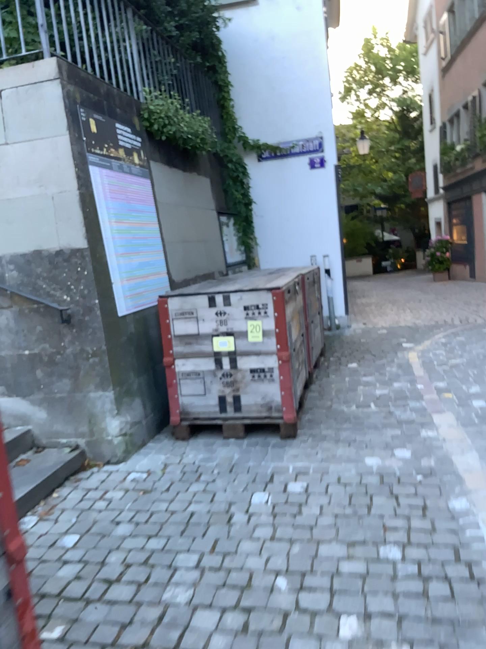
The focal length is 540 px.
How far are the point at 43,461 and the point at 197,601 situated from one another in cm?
153

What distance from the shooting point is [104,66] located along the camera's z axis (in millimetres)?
3938

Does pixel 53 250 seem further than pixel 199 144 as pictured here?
No

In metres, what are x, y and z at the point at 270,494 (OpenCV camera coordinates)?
(0.14, 0.87, 2.67)

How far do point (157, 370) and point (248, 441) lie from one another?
2.54 feet

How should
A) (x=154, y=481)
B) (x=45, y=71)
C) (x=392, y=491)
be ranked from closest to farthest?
(x=392, y=491) → (x=154, y=481) → (x=45, y=71)

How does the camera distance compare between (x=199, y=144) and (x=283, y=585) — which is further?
(x=199, y=144)

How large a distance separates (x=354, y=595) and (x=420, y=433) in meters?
1.58

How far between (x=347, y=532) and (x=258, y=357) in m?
1.31

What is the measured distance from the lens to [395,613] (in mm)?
1780

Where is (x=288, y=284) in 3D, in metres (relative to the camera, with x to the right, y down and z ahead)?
(0.30, -0.22, 3.52)

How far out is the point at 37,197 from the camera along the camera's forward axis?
3.19 meters

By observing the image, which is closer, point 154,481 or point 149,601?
point 149,601

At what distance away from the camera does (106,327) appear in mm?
3266

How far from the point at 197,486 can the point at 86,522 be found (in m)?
0.58

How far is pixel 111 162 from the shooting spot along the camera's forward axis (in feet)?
11.7

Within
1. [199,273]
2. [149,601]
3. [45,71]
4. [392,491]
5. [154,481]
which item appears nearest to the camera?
[149,601]

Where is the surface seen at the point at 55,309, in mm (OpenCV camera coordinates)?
(-1115, -48, 3240)

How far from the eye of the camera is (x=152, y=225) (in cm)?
400

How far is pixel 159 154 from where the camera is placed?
15.1 ft

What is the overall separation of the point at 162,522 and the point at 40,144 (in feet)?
7.25

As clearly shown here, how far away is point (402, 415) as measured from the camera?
3.62 metres

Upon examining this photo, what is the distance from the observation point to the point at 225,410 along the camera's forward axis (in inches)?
136
